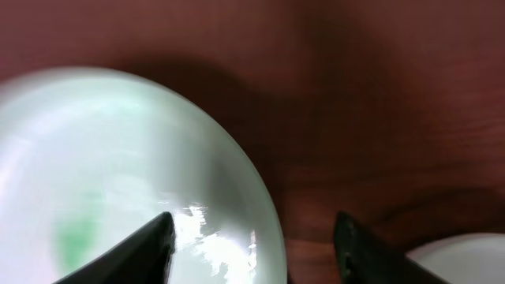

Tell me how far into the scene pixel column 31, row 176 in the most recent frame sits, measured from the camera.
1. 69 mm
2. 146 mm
2
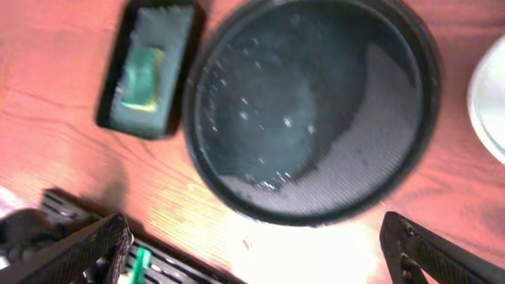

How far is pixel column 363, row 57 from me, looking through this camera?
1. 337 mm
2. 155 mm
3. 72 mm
1
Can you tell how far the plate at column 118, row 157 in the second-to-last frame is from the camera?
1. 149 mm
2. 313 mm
1
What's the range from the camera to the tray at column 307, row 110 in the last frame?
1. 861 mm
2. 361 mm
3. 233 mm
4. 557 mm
2
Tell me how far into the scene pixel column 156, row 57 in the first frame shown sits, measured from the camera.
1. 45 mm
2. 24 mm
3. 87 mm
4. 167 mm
4
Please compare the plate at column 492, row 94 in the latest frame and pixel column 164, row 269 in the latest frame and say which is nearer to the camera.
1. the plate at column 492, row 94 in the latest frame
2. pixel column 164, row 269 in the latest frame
1
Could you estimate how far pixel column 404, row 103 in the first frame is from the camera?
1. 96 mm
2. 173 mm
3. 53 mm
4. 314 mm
2
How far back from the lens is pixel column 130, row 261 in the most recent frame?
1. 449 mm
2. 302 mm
1
